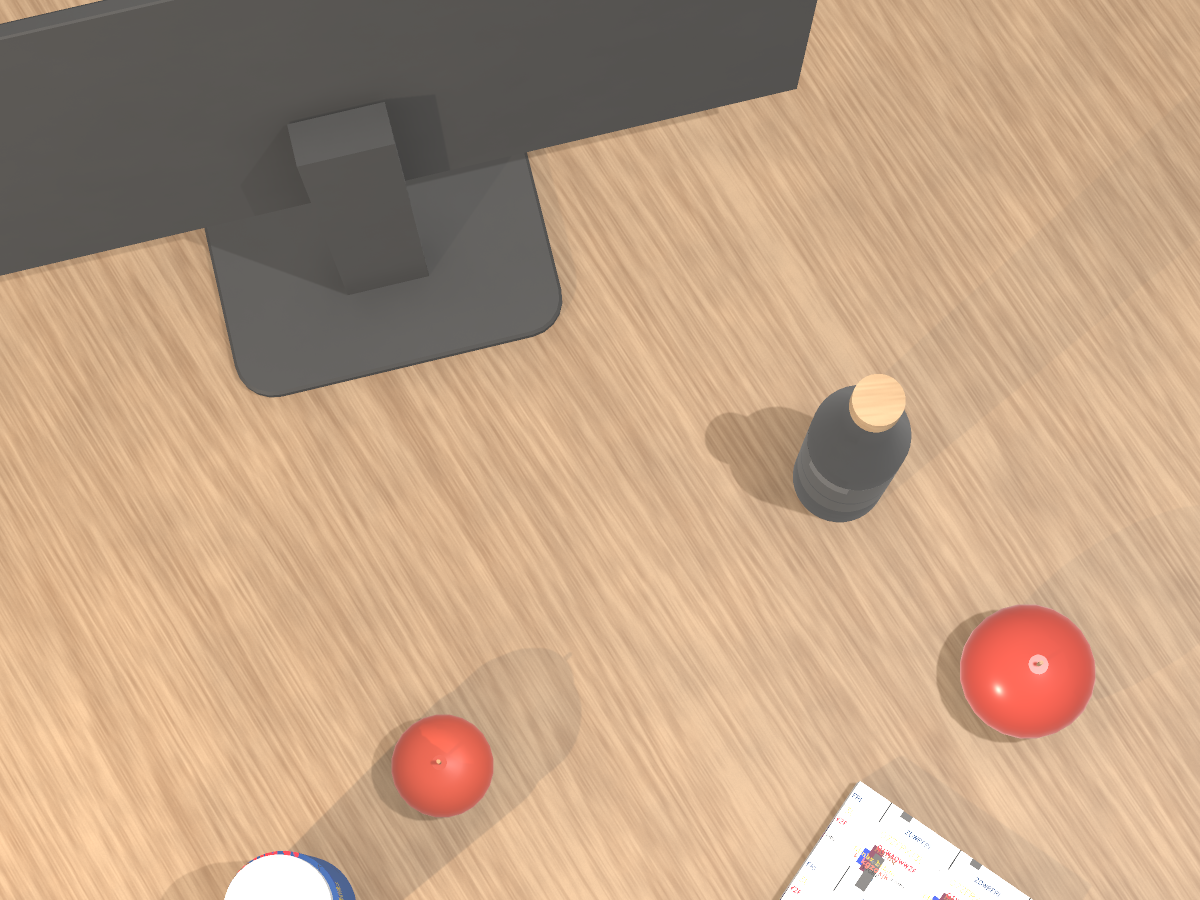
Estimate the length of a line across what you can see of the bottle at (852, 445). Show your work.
Physical size ≈ 5.8 cm
Edge pixels: (810, 425), (898, 468)
Apparent size = √((898 - 810)² + (468 - 425)²) = 98 px
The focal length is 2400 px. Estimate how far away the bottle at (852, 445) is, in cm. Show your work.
Distance from the camera = focal length × physical size / apparent size = 2400 × 5.8 / 98 = 142.0 cm
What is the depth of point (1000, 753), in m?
1.53
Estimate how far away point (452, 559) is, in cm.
155.3
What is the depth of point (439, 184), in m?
1.59
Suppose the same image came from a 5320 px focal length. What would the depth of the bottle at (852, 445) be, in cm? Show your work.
Distance from the camera = focal length × physical size / apparent size = 5320 × 5.8 / 98 = 314.9 cm
